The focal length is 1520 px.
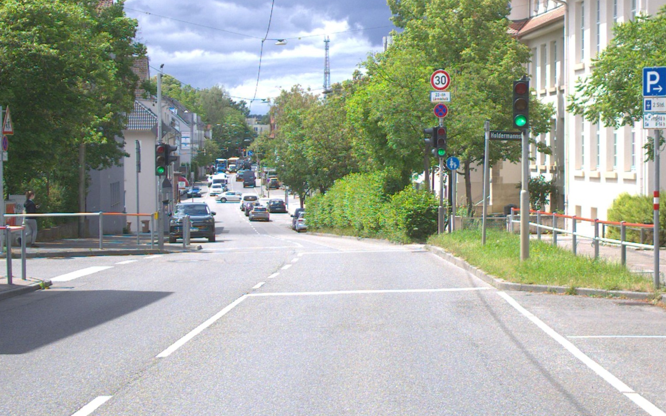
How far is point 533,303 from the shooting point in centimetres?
2176

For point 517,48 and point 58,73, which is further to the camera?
point 517,48

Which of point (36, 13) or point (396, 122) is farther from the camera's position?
point (396, 122)

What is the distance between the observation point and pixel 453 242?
3833 cm

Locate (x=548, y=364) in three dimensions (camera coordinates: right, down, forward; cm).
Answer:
(204, 147, 1434)

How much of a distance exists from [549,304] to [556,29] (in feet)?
184

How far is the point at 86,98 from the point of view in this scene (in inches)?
1825

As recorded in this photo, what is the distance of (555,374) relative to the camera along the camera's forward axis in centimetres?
1348

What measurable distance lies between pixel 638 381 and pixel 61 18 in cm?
3448

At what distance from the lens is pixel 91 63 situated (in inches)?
1728

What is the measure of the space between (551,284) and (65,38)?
947 inches

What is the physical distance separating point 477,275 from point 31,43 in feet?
68.3

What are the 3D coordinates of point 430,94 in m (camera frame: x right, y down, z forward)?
(3.08, -3.58, 47.95)

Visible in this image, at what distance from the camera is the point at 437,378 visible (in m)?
13.2

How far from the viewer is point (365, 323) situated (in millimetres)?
19110

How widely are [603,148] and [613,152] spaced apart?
0.45 m

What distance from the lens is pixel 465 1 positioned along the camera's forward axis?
70024 mm

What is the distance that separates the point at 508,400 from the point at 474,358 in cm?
315

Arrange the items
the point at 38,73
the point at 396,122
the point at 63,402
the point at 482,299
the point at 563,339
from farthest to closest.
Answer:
the point at 396,122
the point at 38,73
the point at 482,299
the point at 563,339
the point at 63,402

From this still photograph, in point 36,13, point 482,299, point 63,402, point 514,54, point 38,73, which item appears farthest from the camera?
point 514,54

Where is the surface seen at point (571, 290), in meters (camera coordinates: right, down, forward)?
(3.61, 1.24, 22.92)

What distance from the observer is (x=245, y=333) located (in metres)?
17.9

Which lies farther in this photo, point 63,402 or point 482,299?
point 482,299
